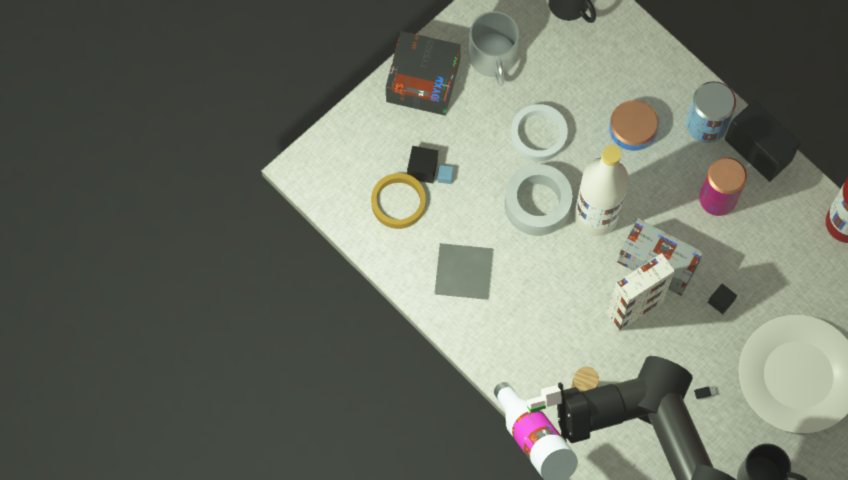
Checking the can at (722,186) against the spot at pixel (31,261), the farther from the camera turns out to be the spot at pixel (31,261).
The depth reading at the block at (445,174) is three hundred fifty-three centimetres.
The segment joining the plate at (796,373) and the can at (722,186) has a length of thirty-four centimetres.
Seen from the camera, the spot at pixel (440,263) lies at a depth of three hundred fifty centimetres.
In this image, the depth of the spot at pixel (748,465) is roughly three hundred thirty-nine centimetres.
